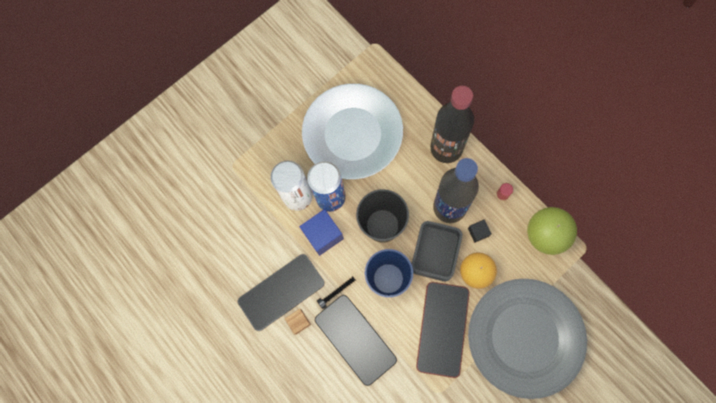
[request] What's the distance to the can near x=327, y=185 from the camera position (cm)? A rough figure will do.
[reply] 98 cm, roughly.
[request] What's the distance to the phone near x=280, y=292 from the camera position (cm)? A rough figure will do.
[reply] 107 cm, roughly.
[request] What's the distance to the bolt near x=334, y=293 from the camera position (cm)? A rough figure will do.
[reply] 106 cm, roughly.
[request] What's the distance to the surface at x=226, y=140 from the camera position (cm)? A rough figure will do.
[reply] 115 cm, roughly.
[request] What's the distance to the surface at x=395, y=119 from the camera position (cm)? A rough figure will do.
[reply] 113 cm, roughly.
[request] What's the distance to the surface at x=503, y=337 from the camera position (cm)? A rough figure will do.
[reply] 104 cm, roughly.
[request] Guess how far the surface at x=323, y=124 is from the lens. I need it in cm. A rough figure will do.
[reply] I'd say 114 cm.
